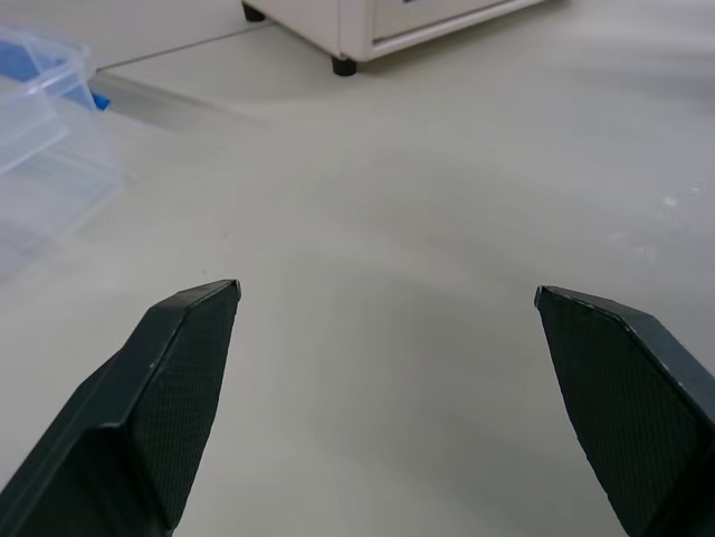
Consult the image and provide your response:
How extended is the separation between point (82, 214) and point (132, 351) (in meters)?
0.198

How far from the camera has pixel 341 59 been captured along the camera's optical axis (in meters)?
0.310

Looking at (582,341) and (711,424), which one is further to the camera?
(582,341)

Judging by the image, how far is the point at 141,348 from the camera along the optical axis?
0.213 ft

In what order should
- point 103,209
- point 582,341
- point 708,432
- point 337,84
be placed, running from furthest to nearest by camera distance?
point 337,84, point 103,209, point 582,341, point 708,432

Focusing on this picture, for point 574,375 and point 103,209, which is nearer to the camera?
point 574,375

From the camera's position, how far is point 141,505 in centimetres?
6.3

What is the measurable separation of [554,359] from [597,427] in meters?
0.018

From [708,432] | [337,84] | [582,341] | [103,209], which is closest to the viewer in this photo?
[708,432]

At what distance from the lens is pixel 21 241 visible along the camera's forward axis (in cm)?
21.3

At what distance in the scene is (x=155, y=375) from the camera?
0.201 ft

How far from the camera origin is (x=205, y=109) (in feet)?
0.957

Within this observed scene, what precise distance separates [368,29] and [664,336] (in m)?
0.275

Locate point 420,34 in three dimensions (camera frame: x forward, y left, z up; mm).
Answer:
(312, -45, 170)

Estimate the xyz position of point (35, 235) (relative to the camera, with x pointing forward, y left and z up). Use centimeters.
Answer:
(21.5, 15.9, 1.7)

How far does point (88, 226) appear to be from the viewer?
0.718 ft

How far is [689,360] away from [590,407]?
0.019m

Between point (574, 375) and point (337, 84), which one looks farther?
point (337, 84)

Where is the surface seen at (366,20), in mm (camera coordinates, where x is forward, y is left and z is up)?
(280, -6, 160)

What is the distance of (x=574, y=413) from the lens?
0.273 ft

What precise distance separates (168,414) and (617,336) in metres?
0.072

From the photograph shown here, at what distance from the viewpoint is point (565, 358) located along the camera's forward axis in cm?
8.7
